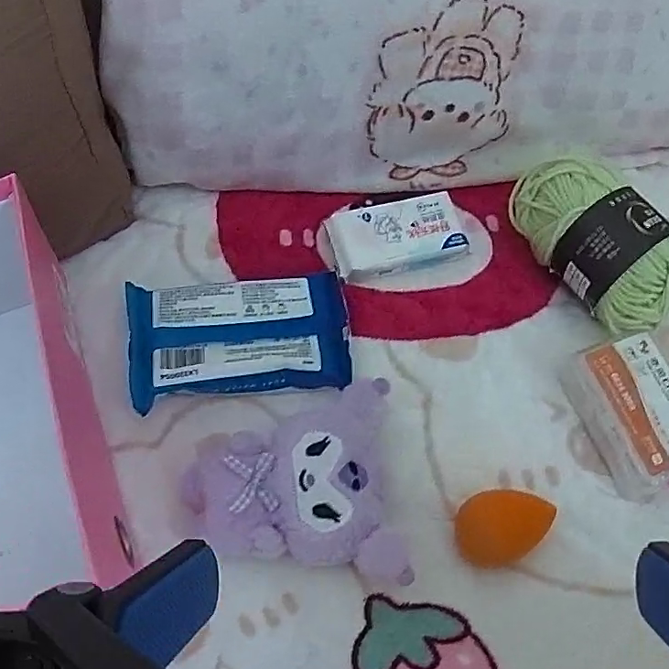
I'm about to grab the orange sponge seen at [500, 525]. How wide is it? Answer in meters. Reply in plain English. The orange sponge seen at [500, 525] is roughly 0.052 m across.
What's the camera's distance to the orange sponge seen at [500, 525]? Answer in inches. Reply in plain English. From where the picture was taken, the orange sponge seen at [500, 525] is about 13.2 in away.
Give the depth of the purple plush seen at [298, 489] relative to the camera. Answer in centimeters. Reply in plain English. The range from the camera to the purple plush seen at [298, 489] is 31.6 cm.
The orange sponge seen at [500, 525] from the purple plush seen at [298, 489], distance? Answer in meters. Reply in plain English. As the crow flies, the orange sponge seen at [500, 525] to the purple plush seen at [298, 489] is 0.101 m.
